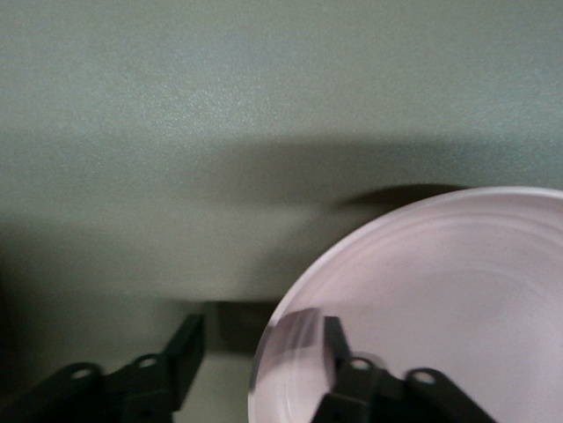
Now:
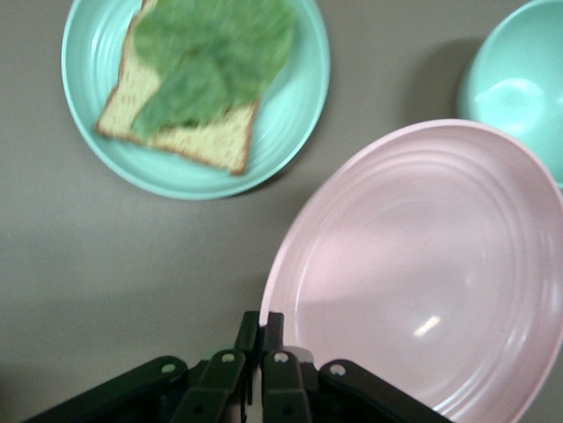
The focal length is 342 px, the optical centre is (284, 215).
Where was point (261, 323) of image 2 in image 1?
on the gripper
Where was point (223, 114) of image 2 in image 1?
out of view
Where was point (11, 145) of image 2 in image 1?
out of view
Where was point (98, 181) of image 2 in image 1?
out of view
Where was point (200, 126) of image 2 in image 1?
out of view
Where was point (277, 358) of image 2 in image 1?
on the gripper
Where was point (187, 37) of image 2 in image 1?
out of view
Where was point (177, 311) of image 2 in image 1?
[364, 161]
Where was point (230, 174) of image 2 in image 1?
out of view
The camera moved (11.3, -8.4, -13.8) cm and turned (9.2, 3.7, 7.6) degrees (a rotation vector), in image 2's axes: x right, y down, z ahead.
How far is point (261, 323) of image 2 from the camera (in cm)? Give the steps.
Match in image 1: it moves with the camera, so can't triangulate
Depth by eye ≈ 14.6 cm
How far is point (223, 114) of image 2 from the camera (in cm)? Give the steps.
Match in image 1: out of view, so can't triangulate
Depth by eye ≈ 25.9 cm
